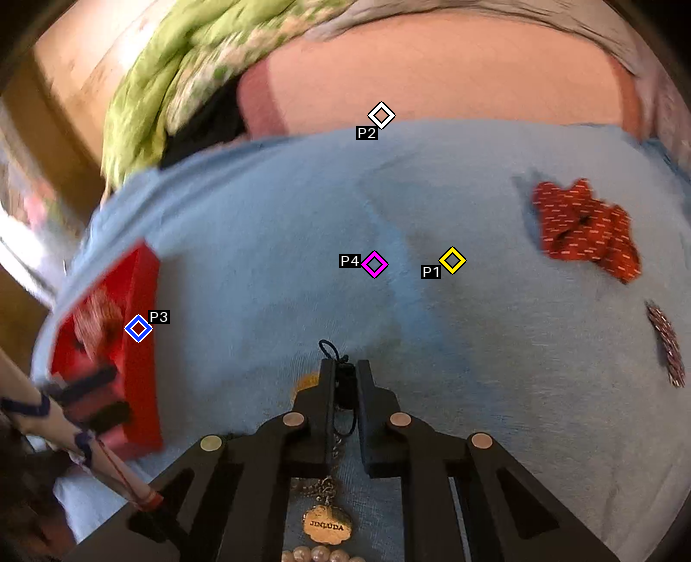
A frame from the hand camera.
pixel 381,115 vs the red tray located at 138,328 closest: The red tray located at 138,328.
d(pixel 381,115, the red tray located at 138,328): 42.2 centimeters.
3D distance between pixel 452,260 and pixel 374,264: 5.2 centimeters.
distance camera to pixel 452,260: 15.9 centimeters.
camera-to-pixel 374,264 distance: 17.5 centimeters.
